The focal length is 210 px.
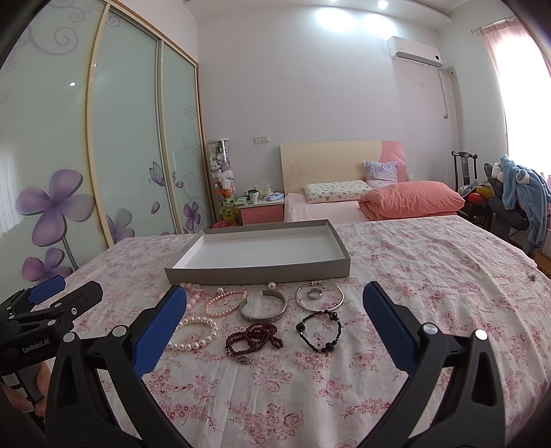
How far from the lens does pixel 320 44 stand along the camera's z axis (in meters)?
1.859

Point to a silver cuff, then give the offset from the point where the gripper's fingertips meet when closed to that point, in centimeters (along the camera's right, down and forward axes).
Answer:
(264, 307), offset (-1.6, 8.3, 15.7)

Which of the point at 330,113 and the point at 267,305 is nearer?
the point at 267,305

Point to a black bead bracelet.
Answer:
(319,330)

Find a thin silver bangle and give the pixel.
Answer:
(319, 295)

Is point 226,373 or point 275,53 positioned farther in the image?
point 275,53

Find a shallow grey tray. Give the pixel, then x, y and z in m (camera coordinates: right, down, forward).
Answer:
[258,274], at (-0.026, 0.082, 0.336)

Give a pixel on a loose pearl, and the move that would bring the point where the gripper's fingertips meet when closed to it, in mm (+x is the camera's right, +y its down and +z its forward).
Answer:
[272,285], offset (-5, 61, 197)

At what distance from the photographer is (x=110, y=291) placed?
32.9 cm

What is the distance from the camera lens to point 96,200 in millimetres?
791

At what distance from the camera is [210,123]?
88.65 inches

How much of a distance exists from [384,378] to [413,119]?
115.79 inches

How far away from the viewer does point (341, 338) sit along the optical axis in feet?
0.702

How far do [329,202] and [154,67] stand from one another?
2031 millimetres

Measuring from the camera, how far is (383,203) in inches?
45.94

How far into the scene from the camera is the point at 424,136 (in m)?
2.108

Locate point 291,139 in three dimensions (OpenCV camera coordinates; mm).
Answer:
(186, -957, 2271)

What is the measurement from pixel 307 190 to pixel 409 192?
108.1 centimetres

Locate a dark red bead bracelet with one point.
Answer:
(253, 338)

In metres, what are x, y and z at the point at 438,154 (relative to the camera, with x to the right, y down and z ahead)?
(2.240, -0.951, 2.150)

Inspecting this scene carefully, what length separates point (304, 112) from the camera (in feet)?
7.104

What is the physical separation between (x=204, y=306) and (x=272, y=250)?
0.205m

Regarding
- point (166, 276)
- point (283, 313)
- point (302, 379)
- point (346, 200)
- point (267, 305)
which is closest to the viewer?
point (302, 379)
